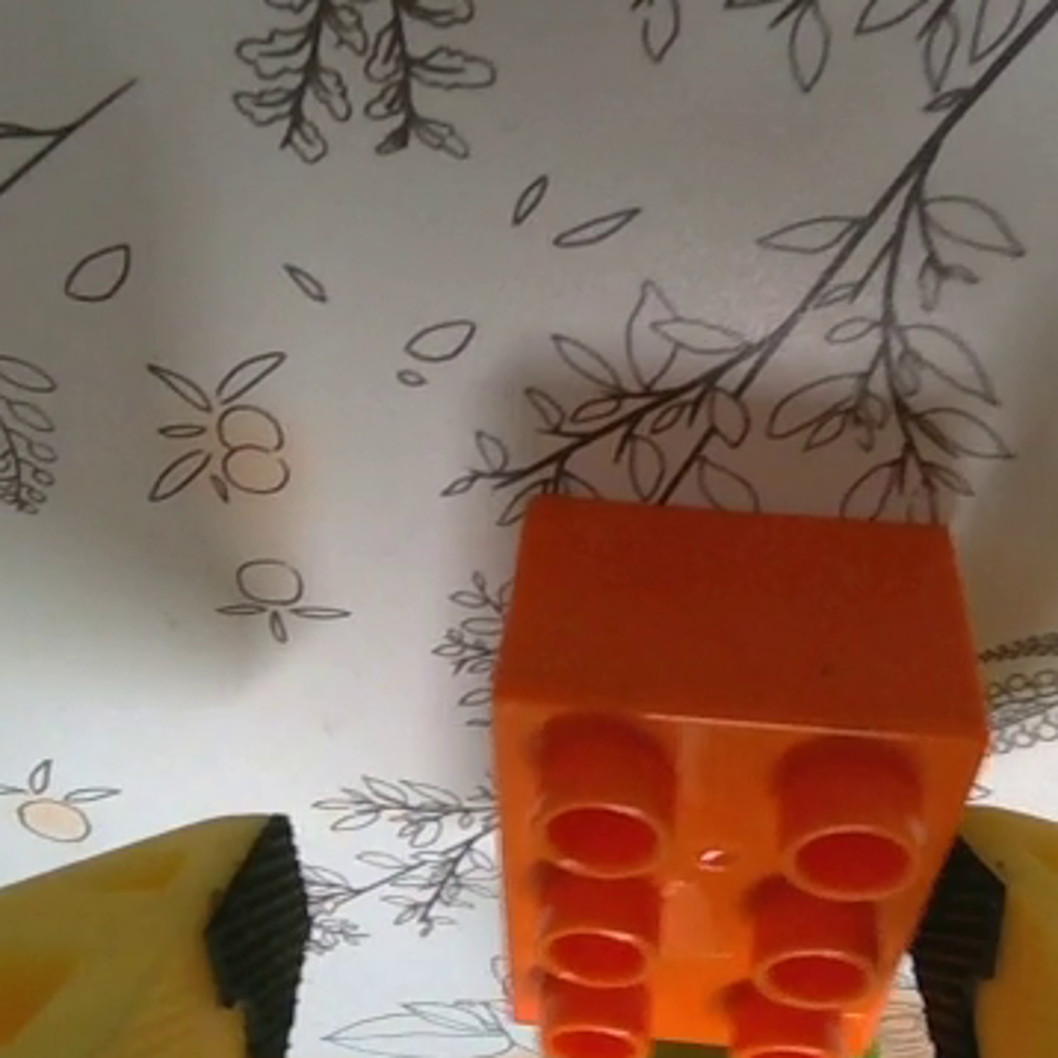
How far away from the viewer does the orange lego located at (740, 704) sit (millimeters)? 72
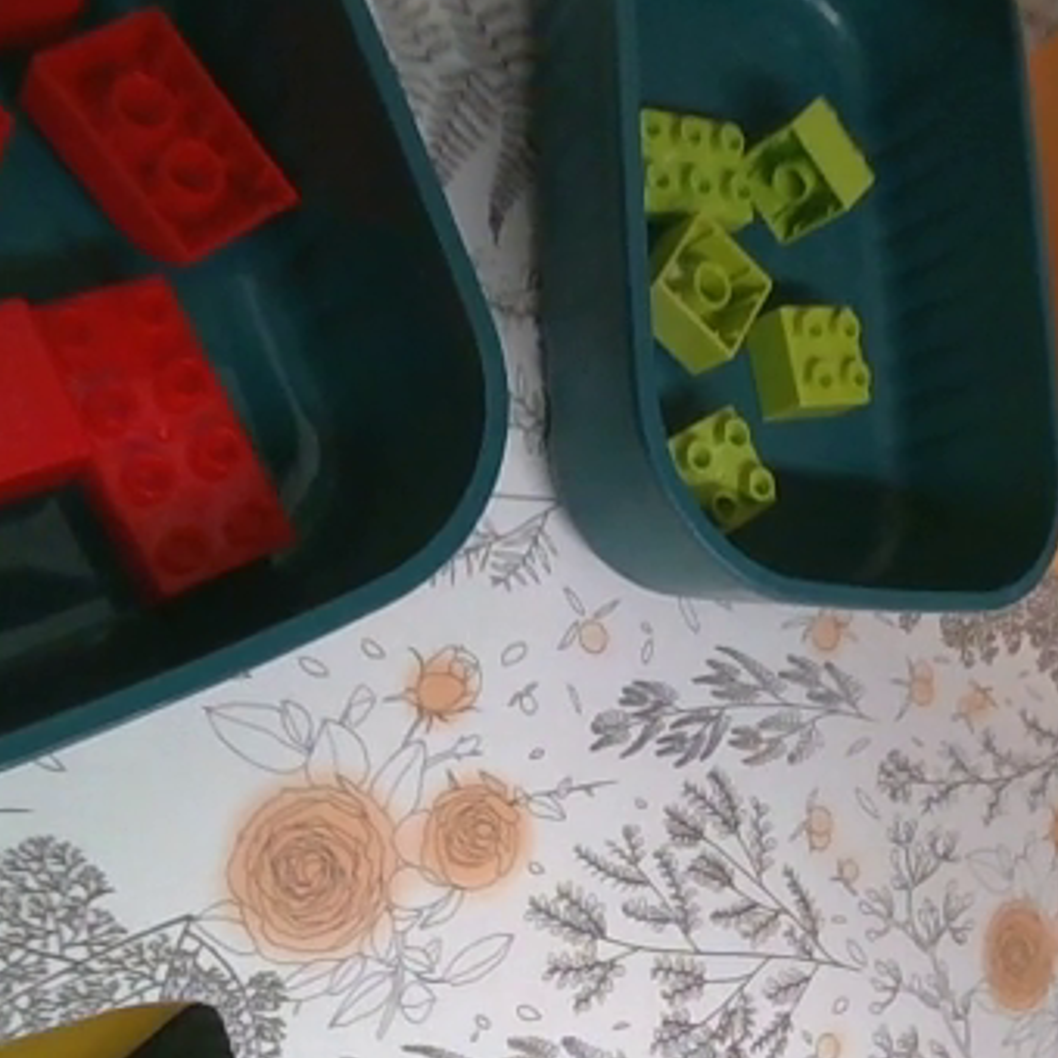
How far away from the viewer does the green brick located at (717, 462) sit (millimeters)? 346
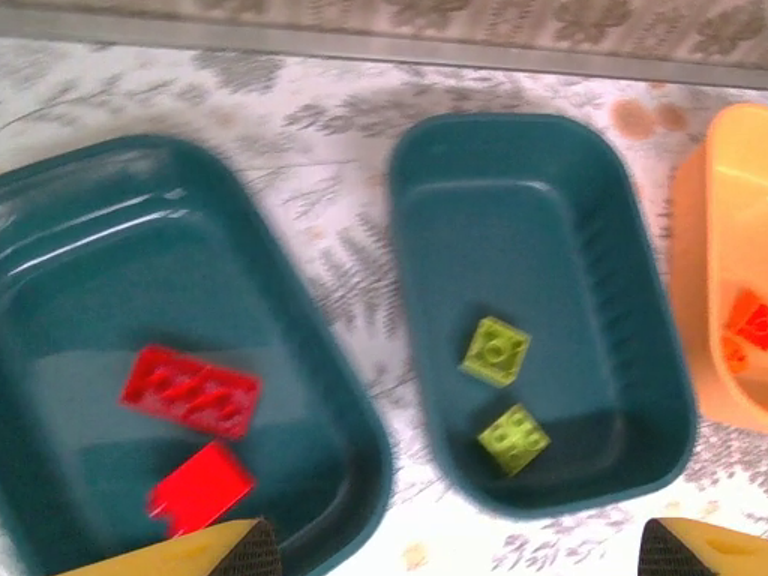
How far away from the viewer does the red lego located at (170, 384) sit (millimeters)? 312
